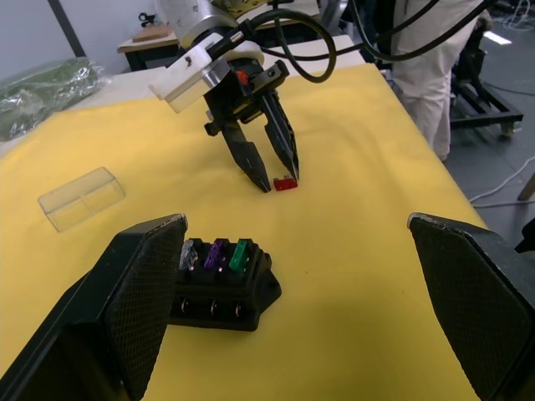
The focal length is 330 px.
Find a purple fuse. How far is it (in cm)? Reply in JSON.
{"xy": [212, 262], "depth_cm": 18.5}
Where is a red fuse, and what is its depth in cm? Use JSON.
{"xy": [287, 183], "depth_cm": 27.3}
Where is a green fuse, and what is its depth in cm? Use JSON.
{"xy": [238, 261], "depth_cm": 18.0}
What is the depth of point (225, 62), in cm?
22.6
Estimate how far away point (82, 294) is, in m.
0.061
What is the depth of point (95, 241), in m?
0.273
